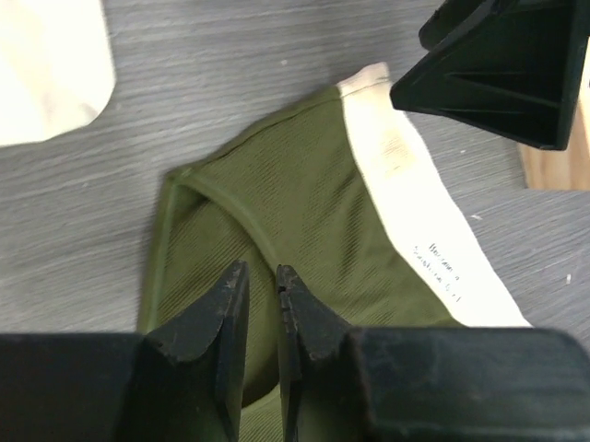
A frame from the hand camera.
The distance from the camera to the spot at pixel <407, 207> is 10.9 in.
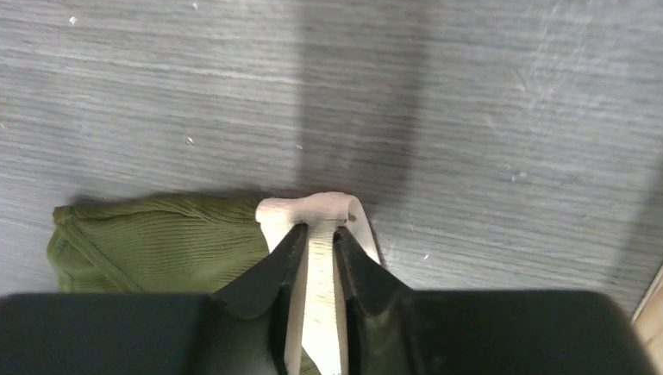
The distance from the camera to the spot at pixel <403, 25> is 4.0 in.
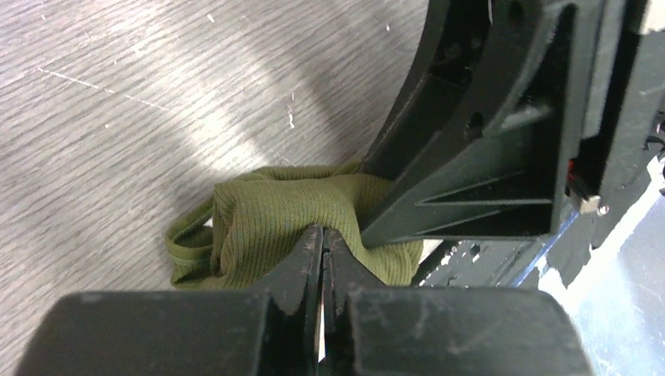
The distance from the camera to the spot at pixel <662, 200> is 13.8 in.
